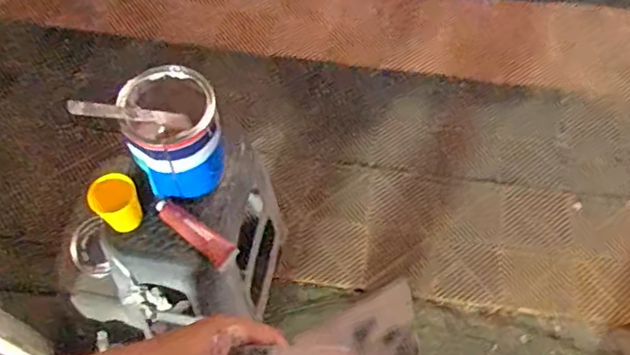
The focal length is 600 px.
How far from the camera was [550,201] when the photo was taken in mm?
1879

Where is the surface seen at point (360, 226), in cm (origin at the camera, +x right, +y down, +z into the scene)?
(13.8, 15.0, 183.5)

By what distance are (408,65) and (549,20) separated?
58.7cm

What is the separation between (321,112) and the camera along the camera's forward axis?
81.16 inches

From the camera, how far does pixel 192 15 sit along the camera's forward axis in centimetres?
214.2

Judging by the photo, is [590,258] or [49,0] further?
[49,0]

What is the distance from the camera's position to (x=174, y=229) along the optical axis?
1106 millimetres

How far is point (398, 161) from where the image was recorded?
1.98m

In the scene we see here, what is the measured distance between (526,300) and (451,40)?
1023 mm

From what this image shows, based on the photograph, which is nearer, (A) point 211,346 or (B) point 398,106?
(A) point 211,346

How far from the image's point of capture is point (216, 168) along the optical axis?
3.605 ft

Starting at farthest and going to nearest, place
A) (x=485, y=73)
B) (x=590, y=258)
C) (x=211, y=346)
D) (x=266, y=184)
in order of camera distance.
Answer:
(x=485, y=73)
(x=590, y=258)
(x=266, y=184)
(x=211, y=346)

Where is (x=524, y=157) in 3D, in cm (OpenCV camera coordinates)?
(68.3, -6.7, 195.7)

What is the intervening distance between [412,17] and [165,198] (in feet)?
4.99

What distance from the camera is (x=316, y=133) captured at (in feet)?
6.62

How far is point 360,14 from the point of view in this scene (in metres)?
2.31

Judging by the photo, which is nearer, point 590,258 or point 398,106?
point 590,258

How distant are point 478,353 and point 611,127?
3.101 ft

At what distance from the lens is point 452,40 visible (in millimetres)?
2245

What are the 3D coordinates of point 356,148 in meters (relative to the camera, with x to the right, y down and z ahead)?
(0.139, -0.097, 2.016)

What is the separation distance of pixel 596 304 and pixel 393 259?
585mm

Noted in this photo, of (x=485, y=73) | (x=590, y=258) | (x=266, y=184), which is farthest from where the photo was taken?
(x=485, y=73)

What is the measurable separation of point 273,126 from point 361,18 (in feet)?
2.04
